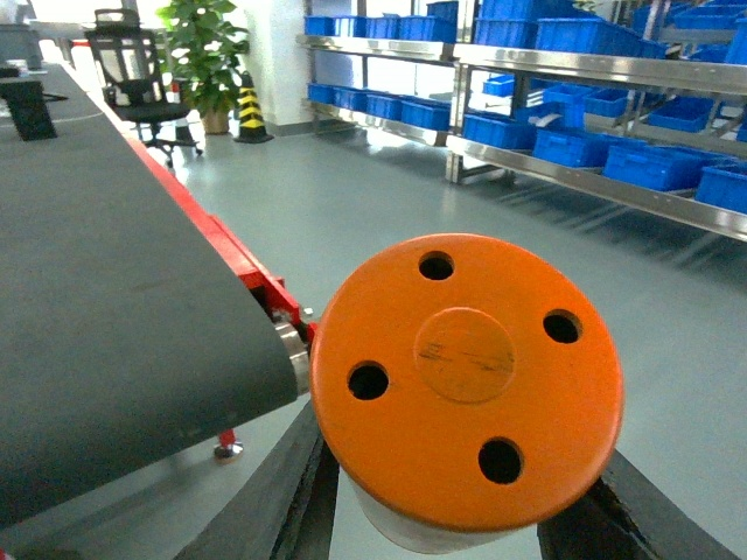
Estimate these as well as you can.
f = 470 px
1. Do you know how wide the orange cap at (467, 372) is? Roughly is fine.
Approx. 4 centimetres
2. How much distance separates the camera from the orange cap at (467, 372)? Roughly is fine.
Approx. 6 centimetres
